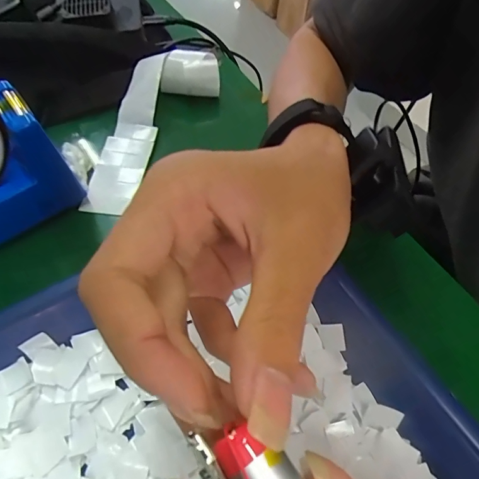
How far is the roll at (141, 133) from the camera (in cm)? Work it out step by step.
Edges: (210, 52), (80, 210)
Actual size ~ 17.5 cm
Size in the image = sqrt((210 - 80)**2 + (210 - 52)**2) = 205 px
Focal length ~ 380 px
Distance = focal length * actual size / size in the image = 380 * 17.5 / 205 = 32.4 cm
